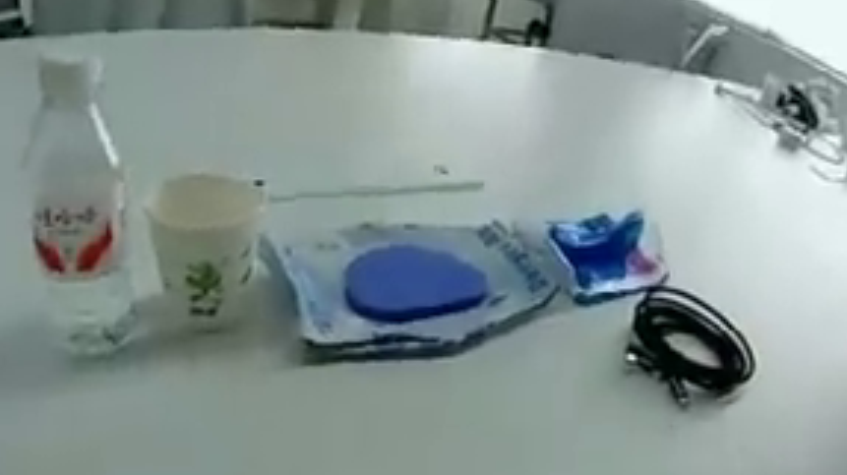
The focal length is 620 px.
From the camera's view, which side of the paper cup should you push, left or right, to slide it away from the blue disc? right
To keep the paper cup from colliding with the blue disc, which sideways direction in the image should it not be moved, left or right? right
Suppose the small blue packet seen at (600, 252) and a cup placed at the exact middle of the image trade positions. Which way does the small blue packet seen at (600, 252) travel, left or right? left
